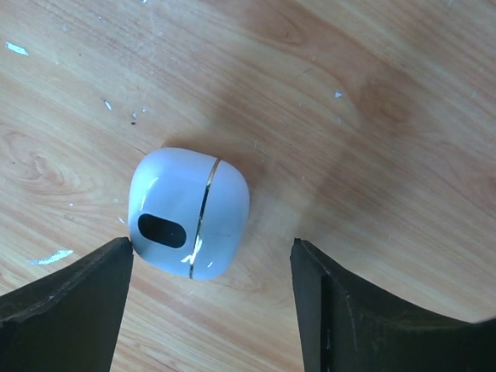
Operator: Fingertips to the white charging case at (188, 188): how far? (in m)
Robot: 0.034 m.
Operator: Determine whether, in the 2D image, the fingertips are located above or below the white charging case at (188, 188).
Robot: Below.
